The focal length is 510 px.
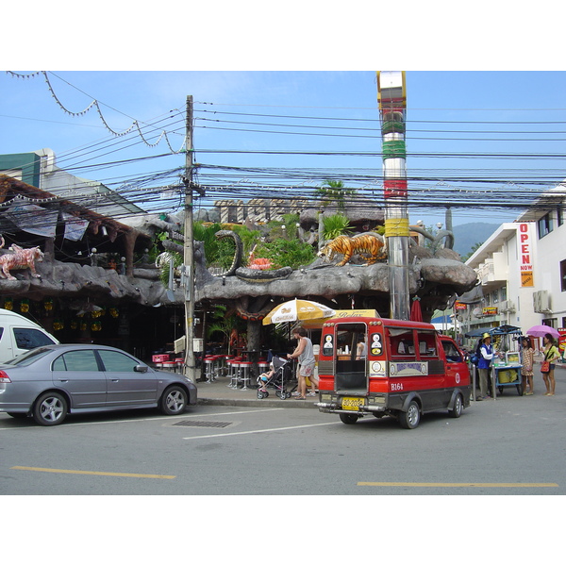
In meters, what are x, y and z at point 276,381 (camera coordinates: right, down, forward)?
(-0.17, 2.79, 14.42)

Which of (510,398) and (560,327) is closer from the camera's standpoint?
(510,398)

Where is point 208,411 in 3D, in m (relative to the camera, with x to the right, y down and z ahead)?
(-1.82, 3.13, 12.39)

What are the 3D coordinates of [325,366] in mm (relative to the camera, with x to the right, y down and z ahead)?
(858, 1669, 10195)

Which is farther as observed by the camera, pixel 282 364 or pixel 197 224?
pixel 197 224

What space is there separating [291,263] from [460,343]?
17.6 metres

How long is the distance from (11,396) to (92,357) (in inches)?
65.5

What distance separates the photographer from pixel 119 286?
2611cm

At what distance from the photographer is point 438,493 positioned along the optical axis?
18.1 ft

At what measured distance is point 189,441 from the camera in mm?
8586

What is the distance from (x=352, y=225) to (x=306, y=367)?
864 inches

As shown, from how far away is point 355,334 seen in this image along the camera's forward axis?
36.6 feet

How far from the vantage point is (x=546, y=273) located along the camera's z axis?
3522cm

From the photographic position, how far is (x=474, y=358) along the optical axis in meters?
15.1

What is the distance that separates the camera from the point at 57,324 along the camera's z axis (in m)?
25.2

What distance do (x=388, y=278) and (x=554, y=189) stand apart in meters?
16.7

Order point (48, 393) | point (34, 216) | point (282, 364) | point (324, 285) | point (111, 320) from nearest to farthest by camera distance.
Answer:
point (48, 393), point (282, 364), point (324, 285), point (34, 216), point (111, 320)

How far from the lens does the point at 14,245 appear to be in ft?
67.9

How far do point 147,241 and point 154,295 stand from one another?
160 inches

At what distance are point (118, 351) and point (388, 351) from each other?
18.6ft

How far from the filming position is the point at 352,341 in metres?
11.2

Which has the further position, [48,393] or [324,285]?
[324,285]

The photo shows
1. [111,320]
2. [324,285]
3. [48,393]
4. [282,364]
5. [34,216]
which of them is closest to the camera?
[48,393]
